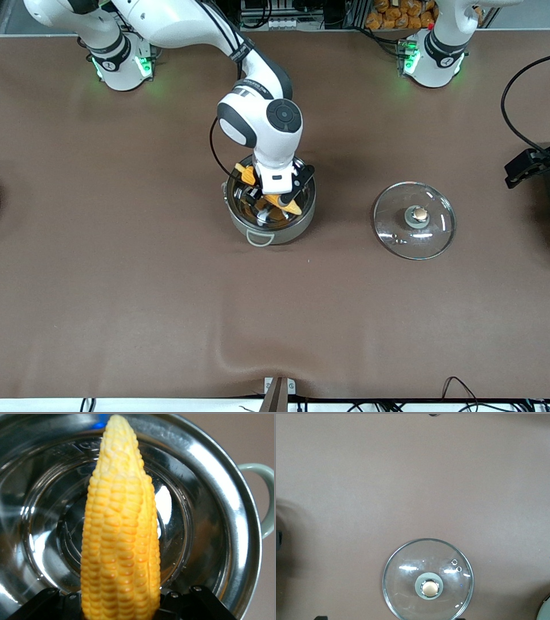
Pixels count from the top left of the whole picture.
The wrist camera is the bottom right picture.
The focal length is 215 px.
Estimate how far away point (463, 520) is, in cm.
56.2
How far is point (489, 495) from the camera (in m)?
0.557
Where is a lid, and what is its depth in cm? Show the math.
Location: (406, 590)
Endpoints: (382, 583), (473, 583)
Apparent size = 473 - 382 = 91 px
True size ≈ 24.2 cm
Distance = focal length × true size / apparent size = 215 × 24.2 / 91 = 57.2 cm
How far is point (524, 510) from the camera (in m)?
0.558
